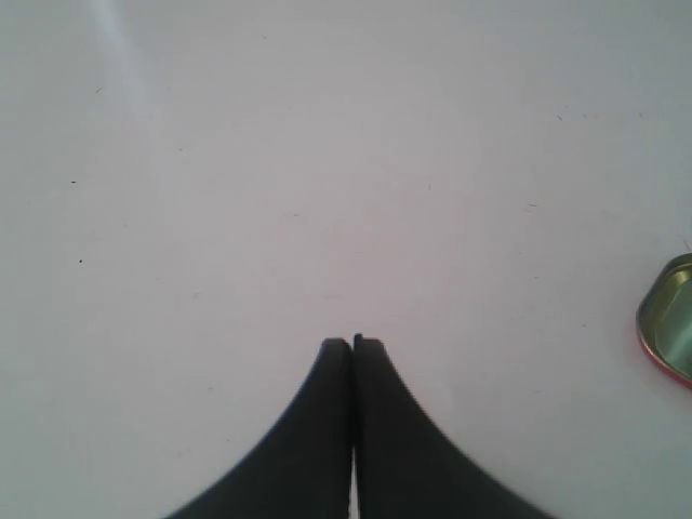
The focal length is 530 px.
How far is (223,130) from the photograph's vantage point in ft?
1.26

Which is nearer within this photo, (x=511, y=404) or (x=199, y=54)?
(x=511, y=404)

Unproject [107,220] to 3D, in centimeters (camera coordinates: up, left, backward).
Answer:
(0.9, 14.0, -31.7)

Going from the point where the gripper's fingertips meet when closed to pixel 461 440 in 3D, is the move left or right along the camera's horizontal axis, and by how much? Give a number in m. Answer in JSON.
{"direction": "right", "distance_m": 0.046}

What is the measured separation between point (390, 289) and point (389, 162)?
4.24 inches

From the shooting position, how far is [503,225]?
0.31 metres

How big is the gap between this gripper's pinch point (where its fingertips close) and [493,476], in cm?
12.3

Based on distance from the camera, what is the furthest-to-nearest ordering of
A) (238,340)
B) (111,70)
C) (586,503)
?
1. (111,70)
2. (238,340)
3. (586,503)

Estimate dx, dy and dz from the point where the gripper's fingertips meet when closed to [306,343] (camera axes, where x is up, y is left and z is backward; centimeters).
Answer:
(-1.9, 2.0, -13.3)

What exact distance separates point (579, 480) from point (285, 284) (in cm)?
15.6

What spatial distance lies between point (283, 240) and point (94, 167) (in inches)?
5.88

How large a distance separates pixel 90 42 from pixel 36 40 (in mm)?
52

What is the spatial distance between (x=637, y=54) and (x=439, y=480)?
1.581 ft

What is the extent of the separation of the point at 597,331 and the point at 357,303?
114mm

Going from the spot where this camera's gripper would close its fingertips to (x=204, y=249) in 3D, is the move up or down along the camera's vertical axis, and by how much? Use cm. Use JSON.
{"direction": "up", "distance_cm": 2.4}

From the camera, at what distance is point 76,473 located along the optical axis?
21.5cm

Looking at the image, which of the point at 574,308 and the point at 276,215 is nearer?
the point at 574,308

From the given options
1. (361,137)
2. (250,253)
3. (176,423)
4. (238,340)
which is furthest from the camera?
(361,137)

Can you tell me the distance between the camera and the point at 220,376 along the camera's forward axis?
24.2 centimetres

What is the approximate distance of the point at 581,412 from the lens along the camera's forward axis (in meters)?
0.23

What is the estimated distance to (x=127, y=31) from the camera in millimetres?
507

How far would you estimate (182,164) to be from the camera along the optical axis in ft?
1.16

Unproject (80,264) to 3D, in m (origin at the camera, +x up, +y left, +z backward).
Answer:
(-0.016, 0.144, -0.292)

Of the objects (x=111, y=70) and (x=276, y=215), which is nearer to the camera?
(x=276, y=215)

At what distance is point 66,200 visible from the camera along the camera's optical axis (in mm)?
331

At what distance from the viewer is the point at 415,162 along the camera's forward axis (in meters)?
0.35

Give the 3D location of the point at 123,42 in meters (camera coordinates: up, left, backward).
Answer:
(0.175, 0.201, -0.489)
